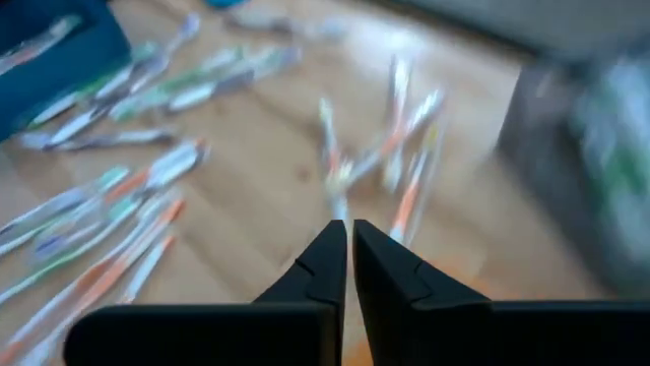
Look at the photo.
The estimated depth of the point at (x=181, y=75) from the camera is 43.6 cm.
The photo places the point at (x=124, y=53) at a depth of 45.2 cm.
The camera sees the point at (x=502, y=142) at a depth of 32.2 cm.
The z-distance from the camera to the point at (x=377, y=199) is 31.1 cm.
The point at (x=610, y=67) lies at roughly 27.6 cm from the camera.
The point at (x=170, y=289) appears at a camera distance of 29.1 cm.
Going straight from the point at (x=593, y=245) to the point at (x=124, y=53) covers 56.6 cm.
